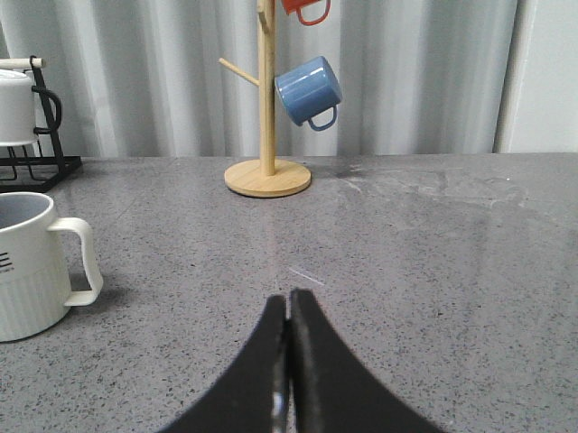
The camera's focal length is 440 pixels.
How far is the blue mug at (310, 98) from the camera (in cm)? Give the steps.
True size ≈ 7.5 cm
Edges: (287, 110), (338, 84)
Size in the image = √((338 - 287)² + (110 - 84)²) = 57 px
Distance from the camera = focal length × true size / size in the image = 440 × 7.5 / 57 = 57.9 cm
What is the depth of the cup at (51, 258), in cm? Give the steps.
True size ≈ 10.0 cm
Edges: (51, 199), (51, 325)
Size in the image = 325 - 199 = 126 px
Distance from the camera = focal length × true size / size in the image = 440 × 10.0 / 126 = 34.9 cm
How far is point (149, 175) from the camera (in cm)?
68.7
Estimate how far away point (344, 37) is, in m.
0.711
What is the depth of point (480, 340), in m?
0.336
